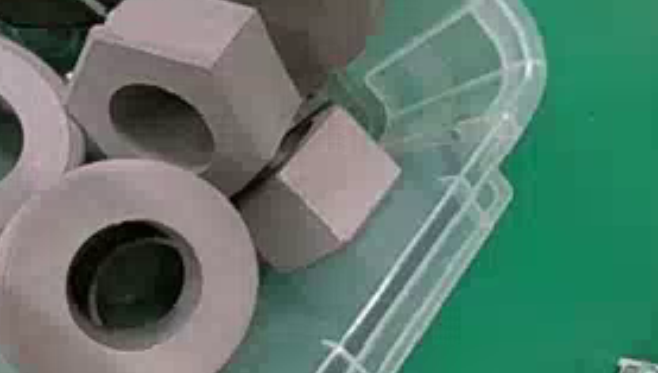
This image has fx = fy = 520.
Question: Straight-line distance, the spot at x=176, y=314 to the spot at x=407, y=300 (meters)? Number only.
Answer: 0.101

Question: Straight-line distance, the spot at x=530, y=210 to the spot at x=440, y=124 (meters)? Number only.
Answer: 0.185

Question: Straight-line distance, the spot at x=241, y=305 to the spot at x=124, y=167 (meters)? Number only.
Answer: 0.072

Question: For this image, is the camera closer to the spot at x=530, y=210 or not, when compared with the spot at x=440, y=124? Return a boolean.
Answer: False

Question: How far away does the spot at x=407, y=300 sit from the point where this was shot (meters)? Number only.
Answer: 0.211

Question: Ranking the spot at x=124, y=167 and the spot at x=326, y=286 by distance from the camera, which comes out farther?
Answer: spot at x=326, y=286

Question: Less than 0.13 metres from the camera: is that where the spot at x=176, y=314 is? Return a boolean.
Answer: False

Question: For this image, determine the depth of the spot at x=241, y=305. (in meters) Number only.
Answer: 0.213

